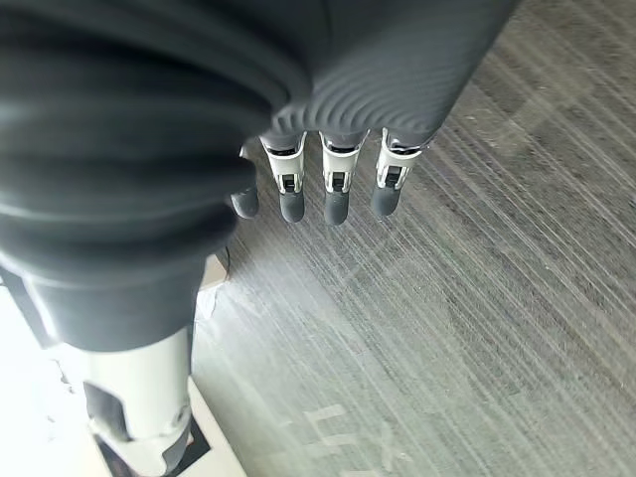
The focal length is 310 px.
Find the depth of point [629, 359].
51.0 centimeters.

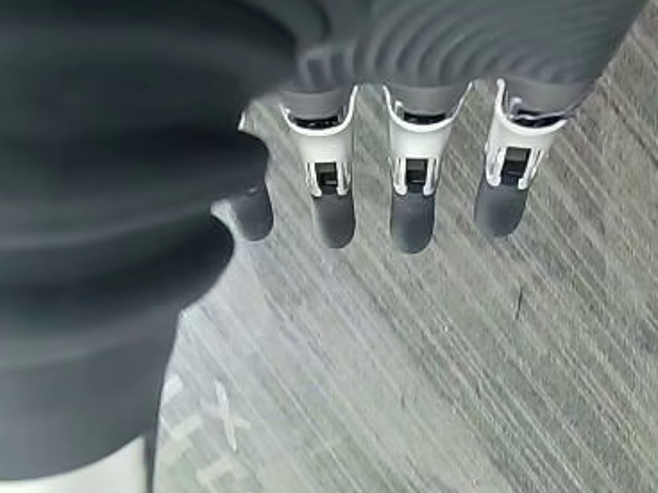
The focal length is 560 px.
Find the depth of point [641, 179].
61.5 centimeters.

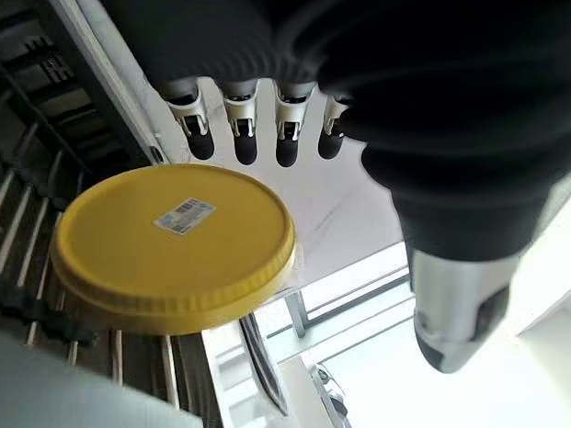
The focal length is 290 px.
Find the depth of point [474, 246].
6.5 centimeters.

